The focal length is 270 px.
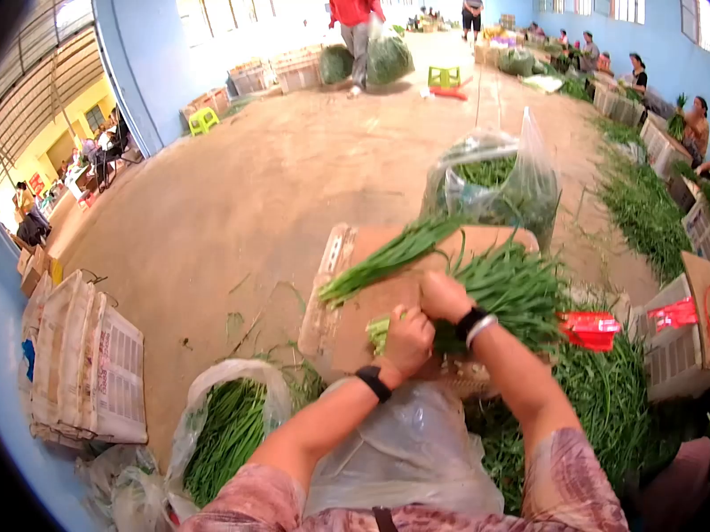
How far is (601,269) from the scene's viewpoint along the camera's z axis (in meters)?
0.861

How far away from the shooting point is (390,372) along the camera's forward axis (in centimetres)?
37.3

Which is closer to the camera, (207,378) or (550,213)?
(207,378)

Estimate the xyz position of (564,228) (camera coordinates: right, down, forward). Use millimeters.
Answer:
(999, -166, 1011)

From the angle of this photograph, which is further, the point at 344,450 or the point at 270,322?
the point at 270,322

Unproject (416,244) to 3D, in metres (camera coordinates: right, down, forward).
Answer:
(0.146, -0.050, 0.635)

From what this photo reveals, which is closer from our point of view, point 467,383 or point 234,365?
point 467,383

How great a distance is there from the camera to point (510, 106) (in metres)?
1.831

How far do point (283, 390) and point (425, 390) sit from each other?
400mm

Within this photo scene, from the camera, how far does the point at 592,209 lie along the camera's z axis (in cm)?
103.2

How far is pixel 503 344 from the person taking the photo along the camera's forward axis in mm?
303

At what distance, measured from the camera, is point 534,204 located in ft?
2.215

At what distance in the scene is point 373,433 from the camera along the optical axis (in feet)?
1.257

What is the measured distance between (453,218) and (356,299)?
0.330m

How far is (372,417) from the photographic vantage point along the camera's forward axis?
40.0 centimetres

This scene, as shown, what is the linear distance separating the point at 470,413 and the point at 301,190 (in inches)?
52.74

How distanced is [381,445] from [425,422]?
3.50 inches

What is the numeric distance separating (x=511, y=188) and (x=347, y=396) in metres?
0.727

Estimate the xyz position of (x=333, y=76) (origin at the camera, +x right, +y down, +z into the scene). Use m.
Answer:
(-0.255, -1.951, 2.315)

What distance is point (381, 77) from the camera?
2.147m

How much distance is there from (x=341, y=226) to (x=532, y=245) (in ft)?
1.718

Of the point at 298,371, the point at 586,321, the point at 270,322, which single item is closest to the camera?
the point at 586,321

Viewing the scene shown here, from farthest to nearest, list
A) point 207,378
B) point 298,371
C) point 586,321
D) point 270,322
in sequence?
point 270,322 > point 298,371 > point 207,378 > point 586,321
